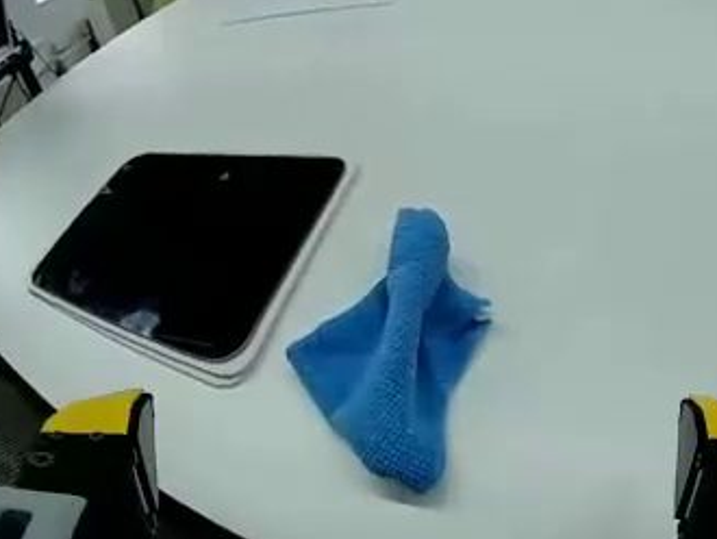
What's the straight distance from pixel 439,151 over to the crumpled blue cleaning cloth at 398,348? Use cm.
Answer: Roughly 16.7 centimetres.
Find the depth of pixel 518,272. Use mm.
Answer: Roughly 211 millimetres from the viewpoint.
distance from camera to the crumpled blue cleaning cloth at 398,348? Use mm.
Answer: Approximately 166 millimetres.
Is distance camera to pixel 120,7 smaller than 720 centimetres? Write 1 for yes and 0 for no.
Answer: 1
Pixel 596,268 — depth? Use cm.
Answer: Depth: 20.0 centimetres.
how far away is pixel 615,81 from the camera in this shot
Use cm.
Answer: 30.2 centimetres from the camera.
